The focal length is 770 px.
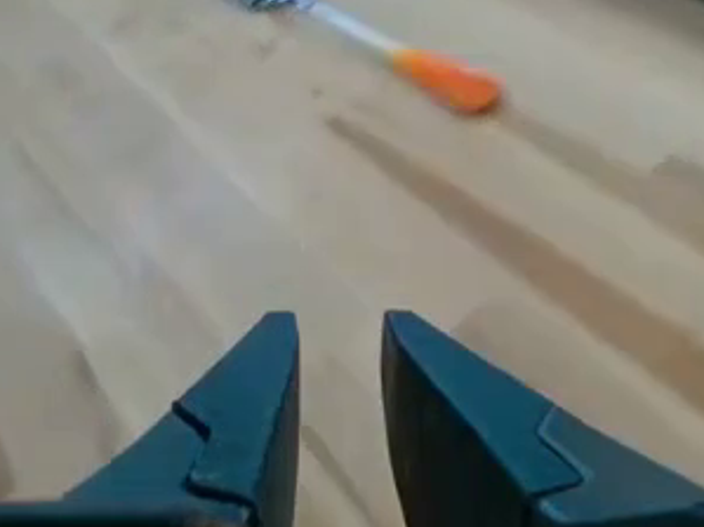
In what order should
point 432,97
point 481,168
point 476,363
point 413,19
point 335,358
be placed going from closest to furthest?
point 476,363
point 335,358
point 481,168
point 432,97
point 413,19

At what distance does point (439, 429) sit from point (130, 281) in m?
0.249

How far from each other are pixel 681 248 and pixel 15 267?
0.266m

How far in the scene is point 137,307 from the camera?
0.301 meters

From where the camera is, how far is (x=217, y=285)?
0.975 feet

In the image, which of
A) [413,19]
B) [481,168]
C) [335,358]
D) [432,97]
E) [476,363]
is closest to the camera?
[476,363]

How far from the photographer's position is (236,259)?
302 mm

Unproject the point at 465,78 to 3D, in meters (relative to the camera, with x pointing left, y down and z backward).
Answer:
(-0.047, -0.078, -0.326)

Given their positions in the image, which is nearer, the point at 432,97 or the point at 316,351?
the point at 316,351

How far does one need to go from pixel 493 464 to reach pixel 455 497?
0.038ft

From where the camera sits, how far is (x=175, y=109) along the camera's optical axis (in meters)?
0.363

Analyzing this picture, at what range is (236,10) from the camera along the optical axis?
1.304ft

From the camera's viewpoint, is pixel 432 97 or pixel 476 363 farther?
pixel 432 97

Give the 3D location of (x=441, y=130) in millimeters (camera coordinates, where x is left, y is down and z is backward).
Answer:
(-35, -54, -314)

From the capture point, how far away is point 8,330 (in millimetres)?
311

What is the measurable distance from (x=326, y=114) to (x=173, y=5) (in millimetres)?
142

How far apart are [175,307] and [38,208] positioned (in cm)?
10.3

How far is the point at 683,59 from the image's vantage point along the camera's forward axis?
11.94 inches

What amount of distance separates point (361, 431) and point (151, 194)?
0.151 metres

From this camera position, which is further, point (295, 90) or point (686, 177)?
point (295, 90)

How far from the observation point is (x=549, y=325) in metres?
0.255

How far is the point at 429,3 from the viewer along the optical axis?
1.179 feet

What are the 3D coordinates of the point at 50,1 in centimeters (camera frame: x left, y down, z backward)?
(18.8, -16.4, -45.4)
